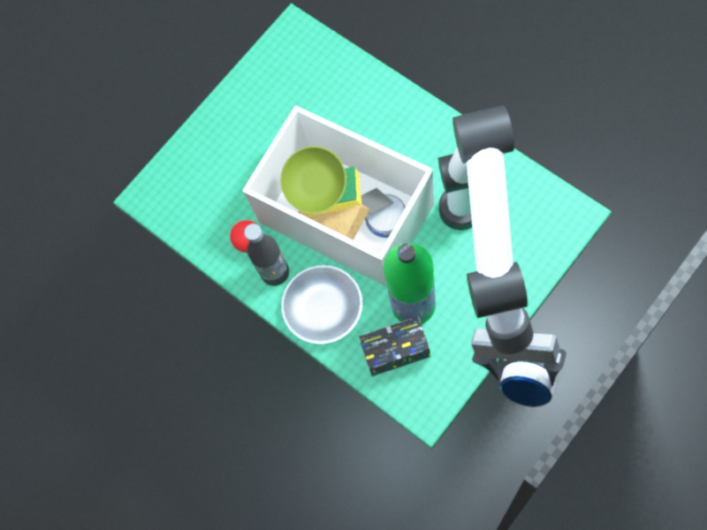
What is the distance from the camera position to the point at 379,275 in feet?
6.31

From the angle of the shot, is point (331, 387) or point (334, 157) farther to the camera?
point (331, 387)

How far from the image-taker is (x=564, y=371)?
8.509 feet

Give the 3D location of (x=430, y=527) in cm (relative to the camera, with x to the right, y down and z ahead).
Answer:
(19.4, 66.0, 250.0)

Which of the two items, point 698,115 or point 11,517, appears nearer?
point 11,517

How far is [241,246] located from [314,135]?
26.7 centimetres

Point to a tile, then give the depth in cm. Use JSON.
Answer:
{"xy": [376, 200], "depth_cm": 198.2}

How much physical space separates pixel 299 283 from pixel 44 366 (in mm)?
1088

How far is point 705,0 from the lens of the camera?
114.21 inches

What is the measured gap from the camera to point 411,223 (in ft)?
6.26

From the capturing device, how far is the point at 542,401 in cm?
159.9

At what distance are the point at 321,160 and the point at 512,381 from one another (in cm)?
60.7

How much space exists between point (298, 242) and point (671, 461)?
115.6 cm

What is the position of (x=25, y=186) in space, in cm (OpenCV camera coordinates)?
(-96.2, -22.9, 292.1)

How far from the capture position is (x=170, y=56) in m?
3.02

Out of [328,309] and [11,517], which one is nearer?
[328,309]

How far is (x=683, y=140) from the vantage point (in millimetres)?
2768

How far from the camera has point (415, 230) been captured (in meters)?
1.97
